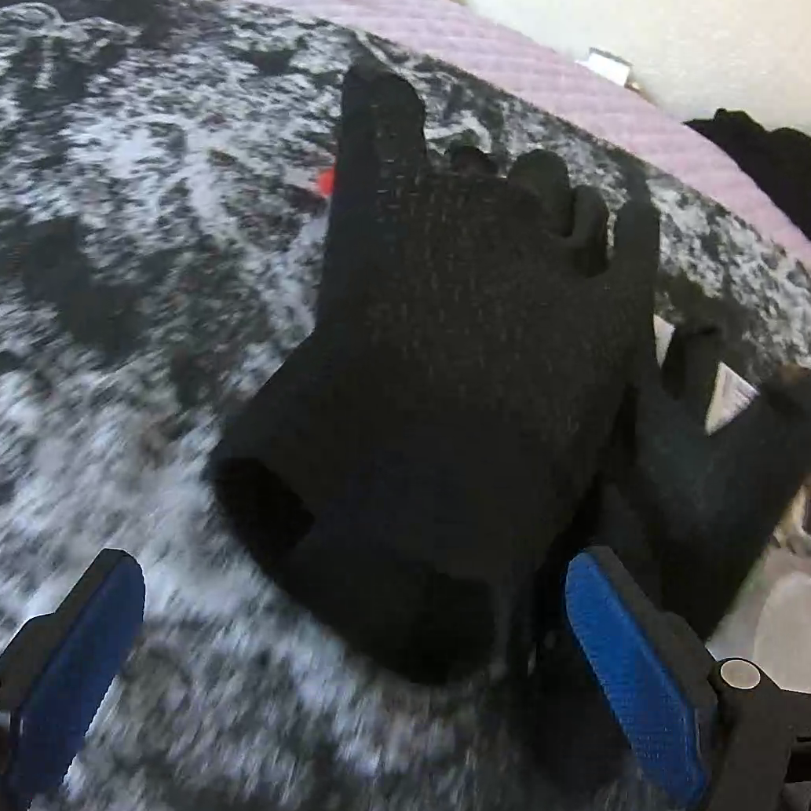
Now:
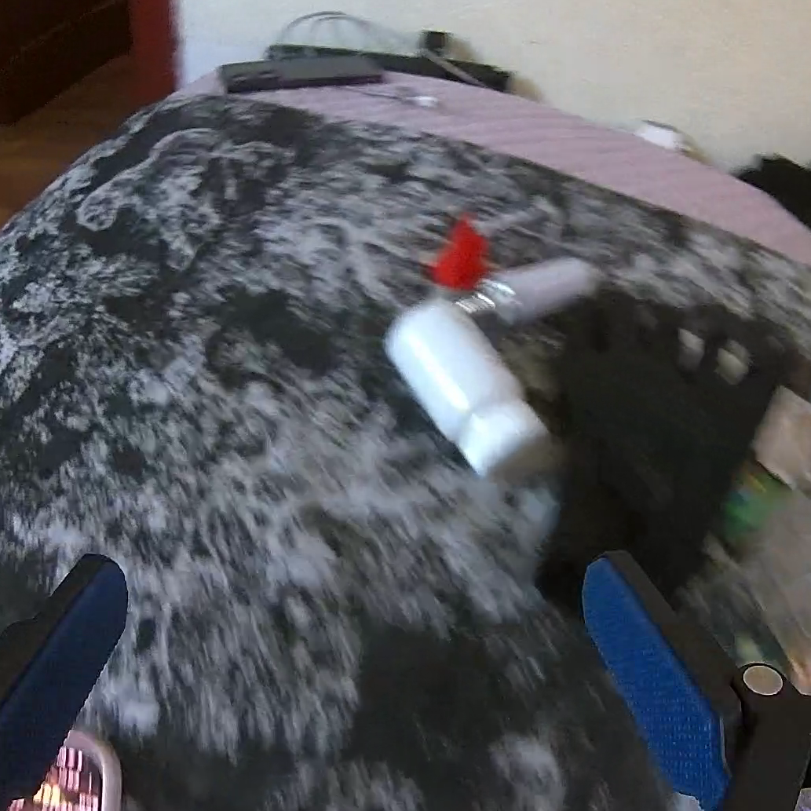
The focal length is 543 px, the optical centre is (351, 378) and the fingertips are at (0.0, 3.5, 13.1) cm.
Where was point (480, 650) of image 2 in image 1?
out of view
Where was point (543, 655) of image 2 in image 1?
out of view
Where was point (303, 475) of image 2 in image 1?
[67, 540]
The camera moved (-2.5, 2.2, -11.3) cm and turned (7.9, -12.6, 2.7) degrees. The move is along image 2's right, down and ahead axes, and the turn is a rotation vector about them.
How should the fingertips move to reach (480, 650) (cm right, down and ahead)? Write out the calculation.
Same point in image 1: out of view, so can't triangulate
Depth by eye ≈ 20.8 cm
Right of the camera ≈ 5.6 cm
Down from the camera ≈ 11.7 cm
Offset = (right, down, depth) − fingertips = (5.6, 11.7, 20.8) − (0.0, 3.5, 13.1) = (5.6, 8.2, 7.7) cm
Between the fingers? no
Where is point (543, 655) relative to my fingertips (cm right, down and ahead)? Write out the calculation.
Same point in image 1: out of view, so can't triangulate
Depth by eye ≈ 20.8 cm
Right of the camera ≈ 8.6 cm
Down from the camera ≈ 12.3 cm
Offset = (right, down, depth) − fingertips = (8.6, 12.3, 20.8) − (0.0, 3.5, 13.1) = (8.6, 8.8, 7.7) cm
Between the fingers? no
